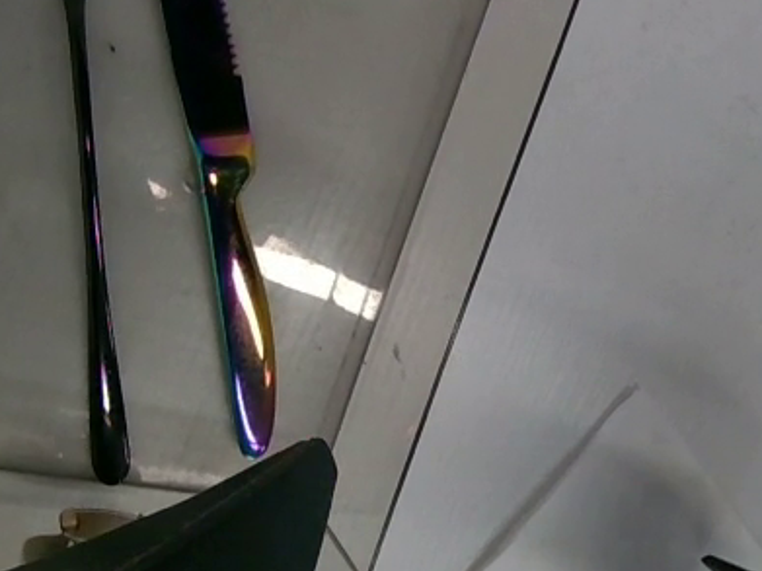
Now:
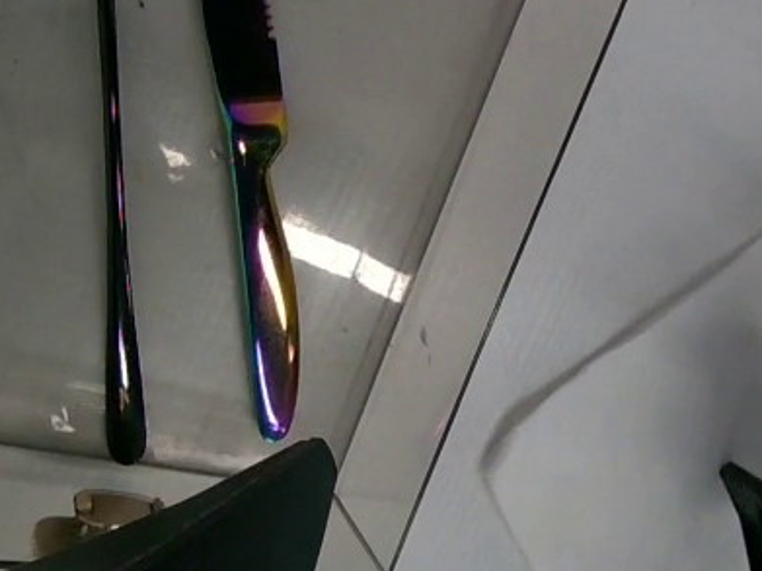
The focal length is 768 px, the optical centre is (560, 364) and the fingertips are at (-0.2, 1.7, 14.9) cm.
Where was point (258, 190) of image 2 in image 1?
[229, 218]
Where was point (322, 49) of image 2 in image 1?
[286, 83]
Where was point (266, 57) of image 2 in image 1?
[232, 93]
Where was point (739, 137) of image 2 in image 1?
[694, 150]
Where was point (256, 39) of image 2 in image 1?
[222, 76]
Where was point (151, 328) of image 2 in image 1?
[131, 353]
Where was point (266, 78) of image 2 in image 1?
[233, 113]
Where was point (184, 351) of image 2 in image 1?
[164, 374]
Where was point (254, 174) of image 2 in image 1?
[225, 203]
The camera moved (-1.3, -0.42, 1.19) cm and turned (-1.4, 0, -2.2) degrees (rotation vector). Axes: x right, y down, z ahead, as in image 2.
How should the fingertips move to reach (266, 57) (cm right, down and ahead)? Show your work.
Match in image 1: (232, 93)
Lens distortion: small
With the camera's turn undone = (232, 93) rotated by (1.4, 0, 2.2) degrees = (240, 59)
Parallax in x = 240 - 266 = -26 px
Pixels from centre = 240 - 560 = -320 px
Depth = (focal length * move right - pixels from centre * move ahead) / parallax = (768 * (-1.3) - (-320) * 1.19) / (-26) = (-998.4 - (-380.8)) / (-26) = -617.6 / (-26) = 23.8 cm
Right of the camera ~ -9.2 cm
Down from the camera ~ -9.6 cm
Offset = (right, down, depth) - fingertips = (-9.2, -9.6, 23.8) - (-0.2, 1.7, 14.9) = (-9.0, -11.3, 8.9) cm
Between the fingers? no
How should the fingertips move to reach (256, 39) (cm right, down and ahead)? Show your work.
Match in image 1: (222, 76)
Lens distortion: small
With the camera's turn undone = (222, 76) rotated by (1.4, 0, 2.2) degrees = (230, 41)
Parallax in x = 230 - 256 = -26 px
Pixels from centre = 230 - 560 = -330 px
Depth = (focal length * move right - pixels from centre * move ahead) / parallax = (768 * (-1.3) - (-330) * 1.19) / (-26) = (-998.4 - (-392.7)) / (-26) = -605.7 / (-26) = 23.3 cm
Right of the camera ~ -9.3 cm
Down from the camera ~ -10.0 cm
Offset = (right, down, depth) - fingertips = (-9.3, -10.0, 23.3) - (-0.2, 1.7, 14.9) = (-9.1, -11.7, 8.4) cm
Between the fingers? no
